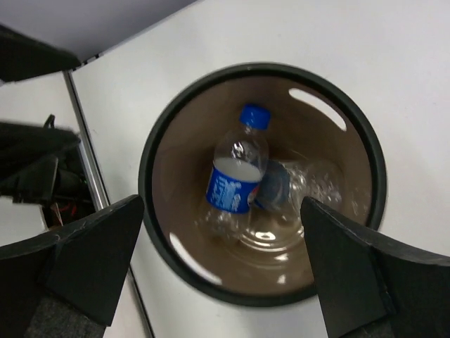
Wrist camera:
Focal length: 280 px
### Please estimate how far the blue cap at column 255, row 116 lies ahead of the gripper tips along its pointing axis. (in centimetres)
Around 13.9 cm

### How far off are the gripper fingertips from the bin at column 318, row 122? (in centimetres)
Around 16.5 cm

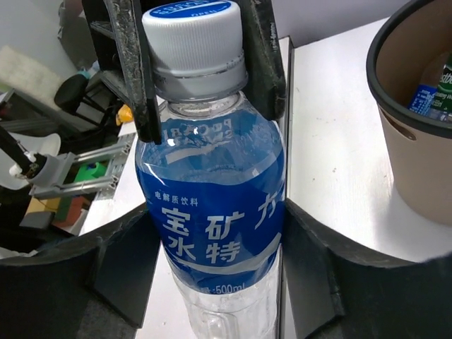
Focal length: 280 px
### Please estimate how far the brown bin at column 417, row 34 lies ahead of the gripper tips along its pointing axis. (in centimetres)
Around 22.8 cm

